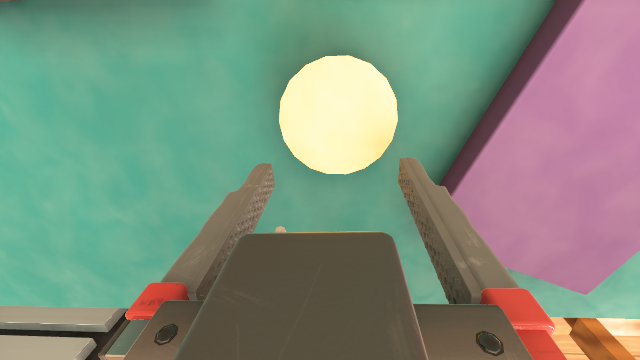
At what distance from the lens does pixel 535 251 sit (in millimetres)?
211

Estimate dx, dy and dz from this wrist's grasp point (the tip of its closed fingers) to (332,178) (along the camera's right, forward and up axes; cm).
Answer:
(0.1, 5.6, -0.4)

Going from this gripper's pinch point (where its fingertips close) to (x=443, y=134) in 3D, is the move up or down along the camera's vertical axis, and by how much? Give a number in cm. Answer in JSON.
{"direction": "up", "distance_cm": 3.0}

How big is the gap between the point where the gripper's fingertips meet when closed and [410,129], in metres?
0.077

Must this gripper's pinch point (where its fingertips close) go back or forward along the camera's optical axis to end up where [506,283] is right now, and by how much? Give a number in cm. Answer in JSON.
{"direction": "back", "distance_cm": 9.4}

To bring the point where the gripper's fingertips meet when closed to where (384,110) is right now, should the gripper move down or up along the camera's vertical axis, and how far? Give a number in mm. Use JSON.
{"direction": "up", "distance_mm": 34}

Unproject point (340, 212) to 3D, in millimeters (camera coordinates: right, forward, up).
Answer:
(19, 238, -30)

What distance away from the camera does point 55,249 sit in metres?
0.285

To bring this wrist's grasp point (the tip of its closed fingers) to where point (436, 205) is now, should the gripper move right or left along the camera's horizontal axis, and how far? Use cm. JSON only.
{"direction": "right", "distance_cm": 4.0}

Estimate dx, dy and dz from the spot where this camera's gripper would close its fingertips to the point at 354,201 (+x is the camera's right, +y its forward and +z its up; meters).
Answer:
(0.021, 0.064, -0.024)

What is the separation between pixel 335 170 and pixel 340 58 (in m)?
0.065

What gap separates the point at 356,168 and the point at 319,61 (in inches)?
2.60

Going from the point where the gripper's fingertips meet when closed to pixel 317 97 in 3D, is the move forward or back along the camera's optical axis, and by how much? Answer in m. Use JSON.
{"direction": "back", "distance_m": 0.025}

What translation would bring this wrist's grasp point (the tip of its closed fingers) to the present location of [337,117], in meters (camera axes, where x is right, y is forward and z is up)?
(0.000, -0.021, 0.031)

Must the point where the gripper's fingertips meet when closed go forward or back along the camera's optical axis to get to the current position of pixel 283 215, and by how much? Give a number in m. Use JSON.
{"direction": "forward", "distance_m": 0.076}

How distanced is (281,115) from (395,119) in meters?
0.067

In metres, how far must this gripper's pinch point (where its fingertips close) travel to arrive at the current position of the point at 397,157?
0.071

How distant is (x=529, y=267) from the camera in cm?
21.9

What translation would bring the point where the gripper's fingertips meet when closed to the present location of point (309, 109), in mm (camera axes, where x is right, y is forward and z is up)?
(-15, -22, 35)

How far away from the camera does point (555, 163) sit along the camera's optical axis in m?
0.179
